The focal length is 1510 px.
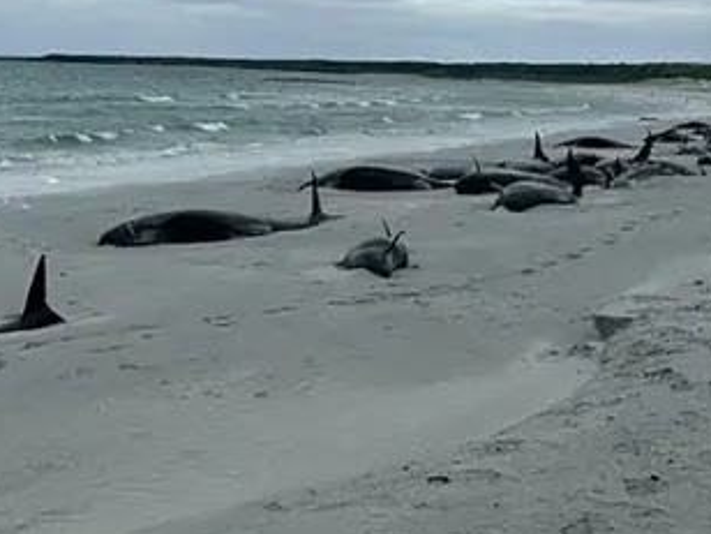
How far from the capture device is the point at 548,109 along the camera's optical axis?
71.5 meters

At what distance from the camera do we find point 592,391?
303 inches

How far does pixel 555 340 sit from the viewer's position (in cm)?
964

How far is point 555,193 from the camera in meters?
19.2

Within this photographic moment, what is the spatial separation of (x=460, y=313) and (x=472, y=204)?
9219 millimetres

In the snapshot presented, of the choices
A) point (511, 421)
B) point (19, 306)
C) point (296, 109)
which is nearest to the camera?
point (511, 421)

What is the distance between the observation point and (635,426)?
680 cm

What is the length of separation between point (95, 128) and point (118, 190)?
70.3ft

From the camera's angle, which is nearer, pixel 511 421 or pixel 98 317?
pixel 511 421

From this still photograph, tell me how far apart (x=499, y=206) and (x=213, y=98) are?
58.3m

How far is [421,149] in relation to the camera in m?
36.1

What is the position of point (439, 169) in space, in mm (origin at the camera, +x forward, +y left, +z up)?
(24550, -1355, 1564)

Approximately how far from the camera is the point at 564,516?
5501 millimetres

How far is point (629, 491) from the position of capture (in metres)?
5.81

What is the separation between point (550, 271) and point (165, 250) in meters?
3.76

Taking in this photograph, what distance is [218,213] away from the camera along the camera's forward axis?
1591 cm

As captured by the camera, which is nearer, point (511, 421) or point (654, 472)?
point (654, 472)

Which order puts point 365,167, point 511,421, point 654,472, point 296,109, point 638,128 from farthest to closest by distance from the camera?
point 296,109 > point 638,128 > point 365,167 > point 511,421 > point 654,472

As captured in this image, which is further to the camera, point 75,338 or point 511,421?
point 75,338

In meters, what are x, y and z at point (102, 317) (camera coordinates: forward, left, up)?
(10.27, 1.73, -0.35)

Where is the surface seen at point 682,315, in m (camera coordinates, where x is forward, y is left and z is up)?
(9.65, -2.06, -0.31)

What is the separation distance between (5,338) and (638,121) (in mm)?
46872

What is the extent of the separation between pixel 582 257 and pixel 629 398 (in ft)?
20.8
